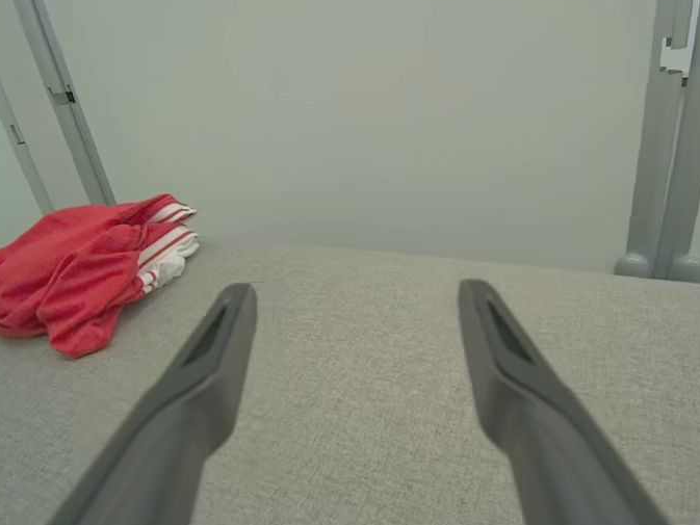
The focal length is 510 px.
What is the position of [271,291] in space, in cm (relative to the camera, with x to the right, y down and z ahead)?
(-6.7, 2.5, 43.2)

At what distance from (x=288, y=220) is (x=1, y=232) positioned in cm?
50.7

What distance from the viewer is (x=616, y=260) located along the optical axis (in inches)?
26.88

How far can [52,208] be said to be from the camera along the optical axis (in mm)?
959

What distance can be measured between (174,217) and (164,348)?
0.588 ft

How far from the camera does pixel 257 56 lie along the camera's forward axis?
761 mm

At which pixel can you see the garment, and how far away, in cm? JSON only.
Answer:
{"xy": [74, 272], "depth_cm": 39.2}

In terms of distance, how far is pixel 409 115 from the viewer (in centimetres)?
70.9

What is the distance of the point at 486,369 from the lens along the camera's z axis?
0.285 feet

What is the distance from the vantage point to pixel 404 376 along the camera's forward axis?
0.31 m

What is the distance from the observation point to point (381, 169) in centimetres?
76.6

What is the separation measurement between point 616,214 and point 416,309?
0.41 metres

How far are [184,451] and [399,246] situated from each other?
748 mm

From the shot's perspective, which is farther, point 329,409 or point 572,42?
point 572,42

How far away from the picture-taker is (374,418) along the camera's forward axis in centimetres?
28.7

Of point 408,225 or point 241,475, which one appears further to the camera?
point 408,225

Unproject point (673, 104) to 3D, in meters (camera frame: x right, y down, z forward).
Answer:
(0.366, -0.179, 0.577)

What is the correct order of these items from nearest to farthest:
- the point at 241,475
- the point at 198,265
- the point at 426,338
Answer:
the point at 241,475 → the point at 426,338 → the point at 198,265
